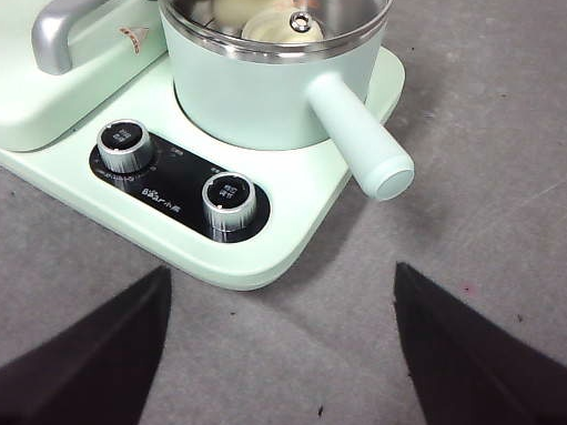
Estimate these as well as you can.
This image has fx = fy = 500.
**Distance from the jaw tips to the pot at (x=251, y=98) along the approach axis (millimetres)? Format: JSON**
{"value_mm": 206}

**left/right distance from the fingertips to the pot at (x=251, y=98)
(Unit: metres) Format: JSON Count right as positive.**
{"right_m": -0.020}

